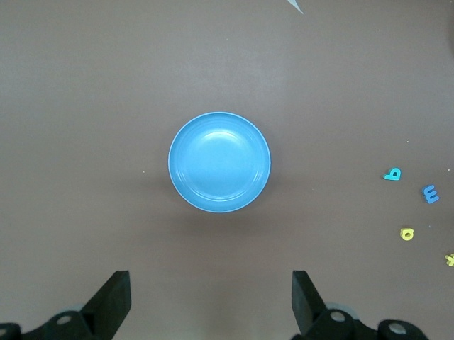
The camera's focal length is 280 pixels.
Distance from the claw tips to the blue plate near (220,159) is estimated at 0.395 m.
